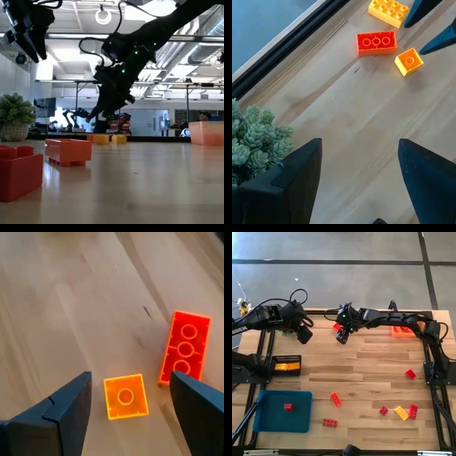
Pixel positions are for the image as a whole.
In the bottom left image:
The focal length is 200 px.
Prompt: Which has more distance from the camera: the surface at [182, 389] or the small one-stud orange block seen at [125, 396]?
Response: the small one-stud orange block seen at [125, 396]

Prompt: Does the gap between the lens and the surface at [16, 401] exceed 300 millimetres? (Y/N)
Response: N

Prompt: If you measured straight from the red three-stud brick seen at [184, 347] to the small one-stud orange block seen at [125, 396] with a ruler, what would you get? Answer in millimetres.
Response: 65 millimetres

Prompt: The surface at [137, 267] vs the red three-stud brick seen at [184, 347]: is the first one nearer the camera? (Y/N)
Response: N

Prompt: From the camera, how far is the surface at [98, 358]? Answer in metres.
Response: 0.196 metres

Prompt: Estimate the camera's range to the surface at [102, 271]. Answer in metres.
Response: 0.220 metres

